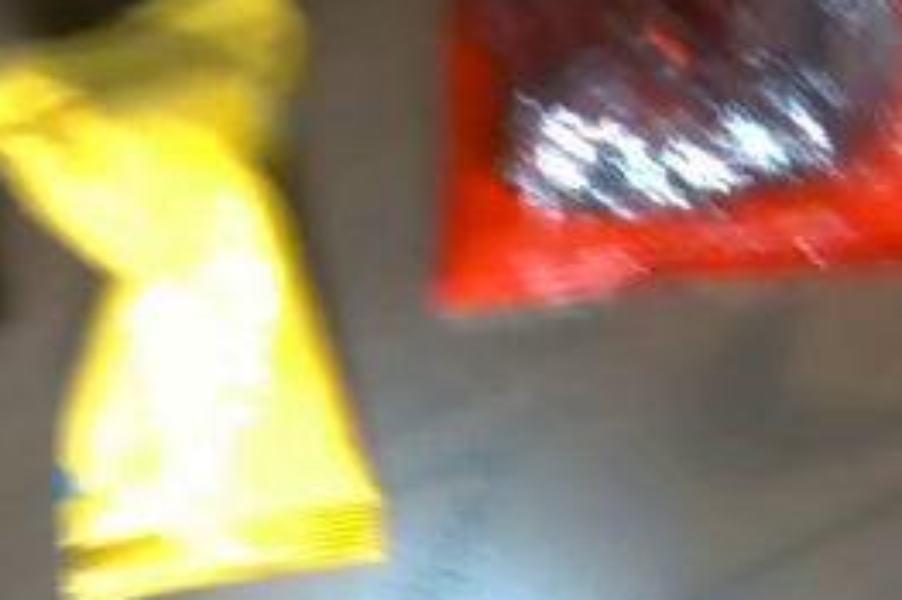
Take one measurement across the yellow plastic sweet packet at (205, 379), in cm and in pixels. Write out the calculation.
Actual size ≈ 11.6 cm
Opposite edges: (102, 28), (263, 574)
Size in the image = √((263 − 102)² + (574 − 28)²) = 569 px
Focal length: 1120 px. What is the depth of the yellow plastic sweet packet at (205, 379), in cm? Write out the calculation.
Distance = focal length × actual size / size in the image = 1120 × 11.6 / 569 = 22.8 cm
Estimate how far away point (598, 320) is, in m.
0.247
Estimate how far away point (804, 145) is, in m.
0.208
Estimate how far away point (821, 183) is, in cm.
21.1
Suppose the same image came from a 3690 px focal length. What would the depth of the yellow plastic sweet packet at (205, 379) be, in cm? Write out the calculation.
Distance = focal length × actual size / size in the image = 3690 × 11.6 / 569 = 75.2 cm
